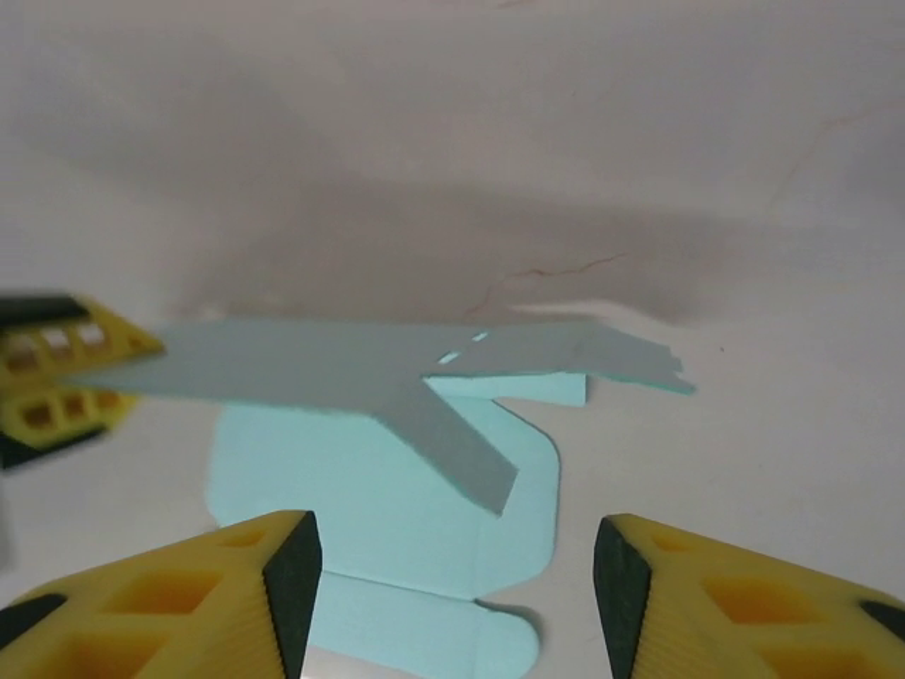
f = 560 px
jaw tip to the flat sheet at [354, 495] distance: 23 centimeters
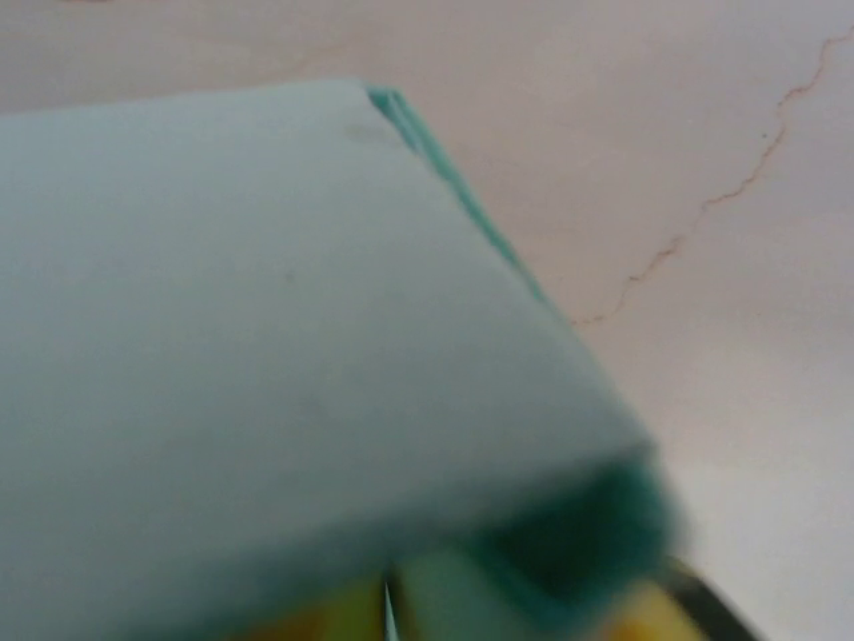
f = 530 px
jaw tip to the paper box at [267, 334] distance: 4 centimeters
